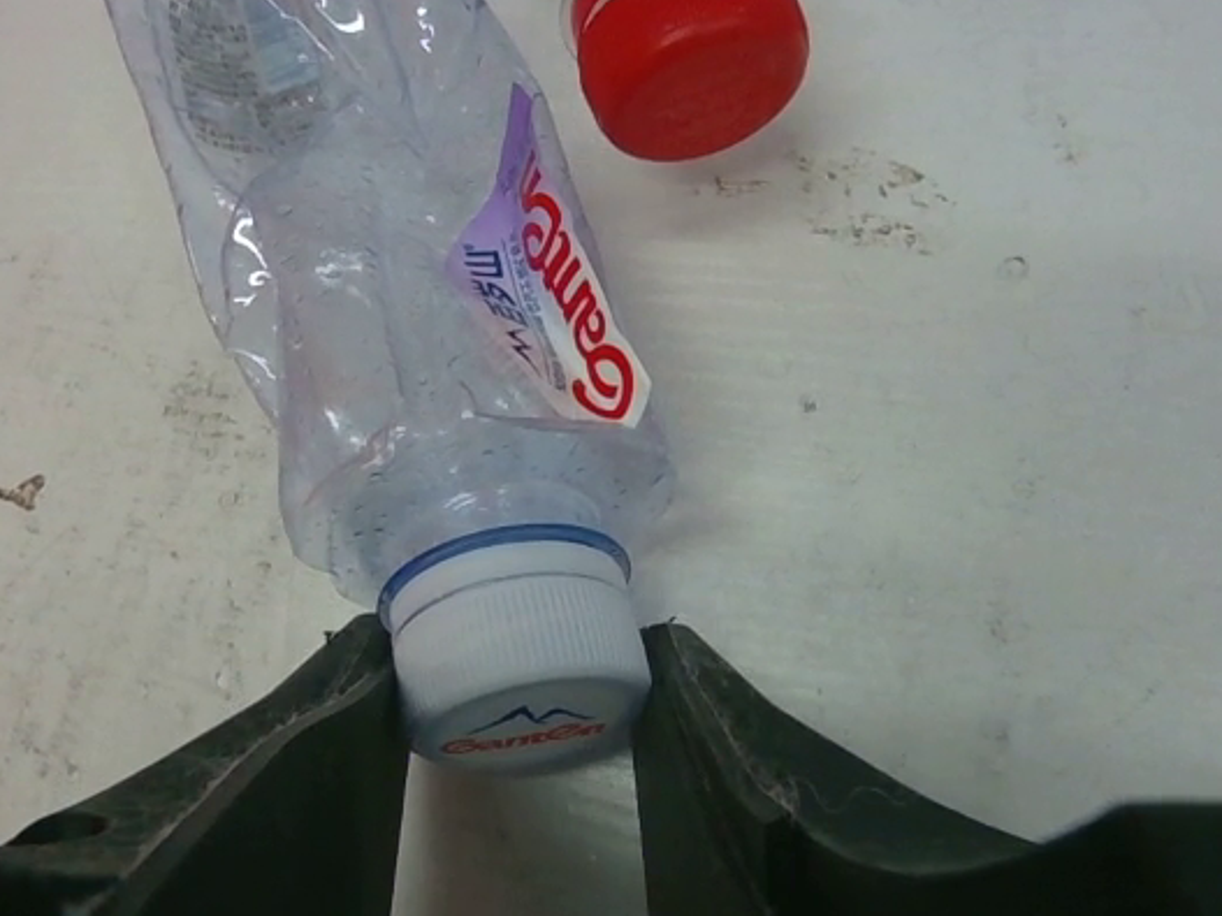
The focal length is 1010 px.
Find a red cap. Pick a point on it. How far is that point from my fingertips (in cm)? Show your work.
Where the fingertips would meet: pixel (522, 644), depth ≈ 14.9 cm
Red cap: pixel (692, 54), depth ≈ 13.6 cm
Forward = object depth - fingertip depth = 13.6 - 14.9 = -1.3 cm
Right of the fingertips ≈ 2.3 cm
Down from the fingertips ≈ -8.1 cm
Total distance = √(forward² + right² + down²) = √((-1.3)² + 2.3² + (-8.1)²) = 8.5 cm
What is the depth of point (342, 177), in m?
0.150
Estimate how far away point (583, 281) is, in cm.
13.7
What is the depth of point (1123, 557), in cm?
14.2
